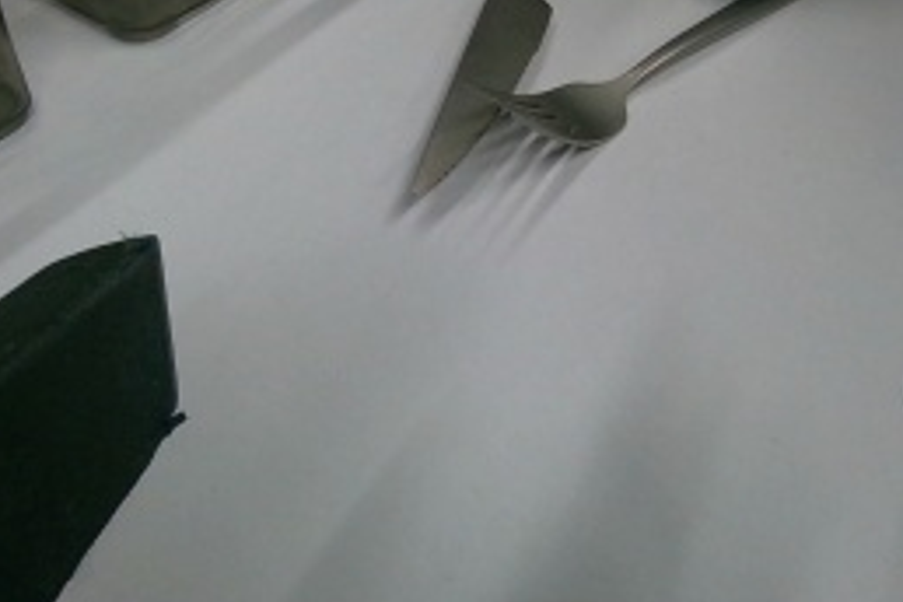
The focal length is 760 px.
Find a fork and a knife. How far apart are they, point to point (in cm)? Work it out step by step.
Fork: pixel (572, 113), depth: about 21.4 cm
Knife: pixel (512, 26), depth: about 23.3 cm
Offset in the image plane: about 3.3 cm
Depth offset = 23.3 - 21.4 = 1.9 cm
Distance = sqrt(offset in the image plane^2 + depth offset^2) = sqrt(3.3^2 + 1.9^2) = 3.8 cm
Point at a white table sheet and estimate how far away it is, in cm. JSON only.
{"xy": [551, 425], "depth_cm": 15.1}
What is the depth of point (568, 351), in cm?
16.3
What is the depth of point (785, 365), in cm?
16.7
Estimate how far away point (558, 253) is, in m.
0.182
